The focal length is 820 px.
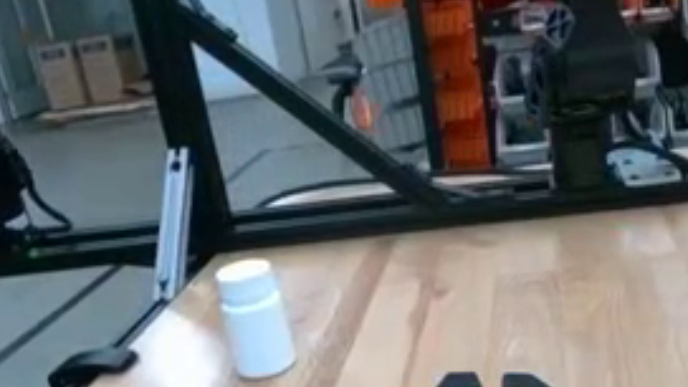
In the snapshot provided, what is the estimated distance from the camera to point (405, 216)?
0.773 m

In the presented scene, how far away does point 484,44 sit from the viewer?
2.601m

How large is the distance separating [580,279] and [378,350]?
6.45 inches

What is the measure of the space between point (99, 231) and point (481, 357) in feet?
1.682

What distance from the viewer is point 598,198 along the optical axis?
728 millimetres

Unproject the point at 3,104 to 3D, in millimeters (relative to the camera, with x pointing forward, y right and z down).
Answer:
(5050, -1999, -510)

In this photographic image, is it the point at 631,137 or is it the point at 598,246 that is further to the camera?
the point at 631,137

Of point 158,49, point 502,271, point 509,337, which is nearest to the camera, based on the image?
point 509,337

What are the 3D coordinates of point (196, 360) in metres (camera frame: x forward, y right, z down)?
(0.590, -0.105, 0.121)

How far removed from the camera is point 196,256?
0.795m

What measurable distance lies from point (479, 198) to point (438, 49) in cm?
197.1

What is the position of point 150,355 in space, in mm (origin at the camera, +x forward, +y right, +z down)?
(611, -142, 121)

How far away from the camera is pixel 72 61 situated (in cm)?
496.4

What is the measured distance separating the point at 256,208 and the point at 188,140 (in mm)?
109

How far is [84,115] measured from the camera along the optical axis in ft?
16.805

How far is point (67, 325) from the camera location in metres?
2.964

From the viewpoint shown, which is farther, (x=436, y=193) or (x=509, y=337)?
(x=436, y=193)

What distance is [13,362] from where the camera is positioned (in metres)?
2.685

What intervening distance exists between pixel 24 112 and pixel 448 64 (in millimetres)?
3311

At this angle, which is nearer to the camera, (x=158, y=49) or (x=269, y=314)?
(x=269, y=314)

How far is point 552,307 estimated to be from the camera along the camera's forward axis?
0.558 metres

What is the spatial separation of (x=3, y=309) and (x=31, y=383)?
0.734 metres

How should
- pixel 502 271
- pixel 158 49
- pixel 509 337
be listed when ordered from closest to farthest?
pixel 509 337
pixel 502 271
pixel 158 49
